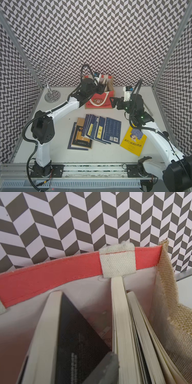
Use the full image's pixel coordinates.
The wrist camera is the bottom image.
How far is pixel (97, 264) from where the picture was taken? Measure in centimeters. 23.0 centimeters or so.
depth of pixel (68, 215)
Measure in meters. Somewhere near 0.281 meters.
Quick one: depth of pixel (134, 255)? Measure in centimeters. I'd say 22.5 centimeters.
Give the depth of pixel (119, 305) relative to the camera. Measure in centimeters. That's 18.6 centimeters.
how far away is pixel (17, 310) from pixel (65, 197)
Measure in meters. ~0.154 meters
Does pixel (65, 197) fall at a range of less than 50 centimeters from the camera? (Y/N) Y
